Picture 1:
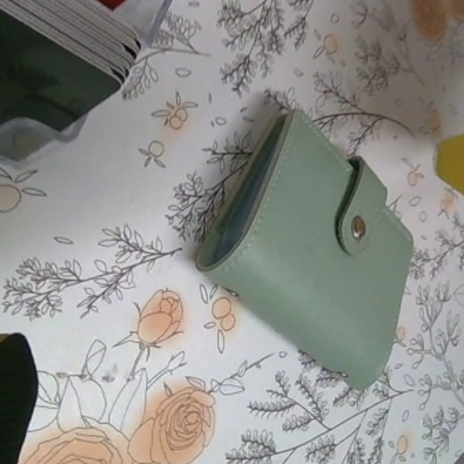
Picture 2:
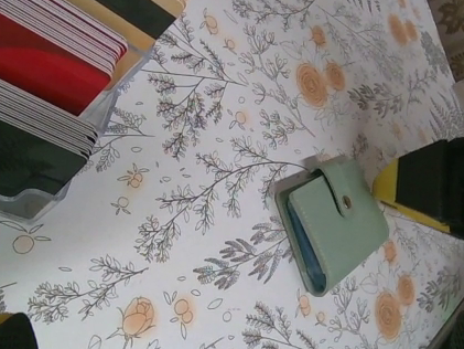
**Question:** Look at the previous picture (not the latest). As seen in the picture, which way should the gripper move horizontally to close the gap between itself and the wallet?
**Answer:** right

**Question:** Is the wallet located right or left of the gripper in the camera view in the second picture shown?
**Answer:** right

